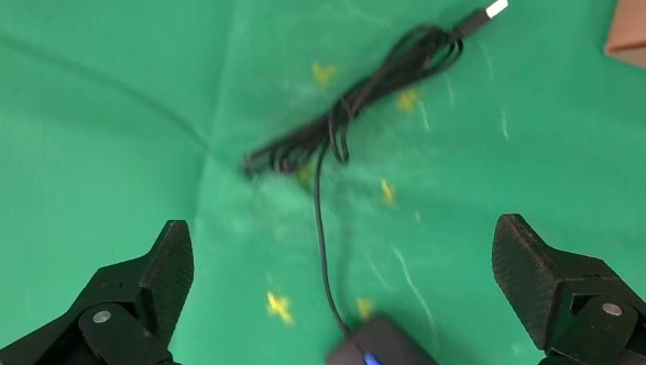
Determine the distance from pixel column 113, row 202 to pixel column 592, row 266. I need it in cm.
24.0cm
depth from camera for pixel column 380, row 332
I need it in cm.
31.2cm
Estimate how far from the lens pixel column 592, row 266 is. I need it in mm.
119mm
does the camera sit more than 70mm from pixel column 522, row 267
yep
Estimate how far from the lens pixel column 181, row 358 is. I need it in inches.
11.5in
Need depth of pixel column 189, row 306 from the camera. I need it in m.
0.289m
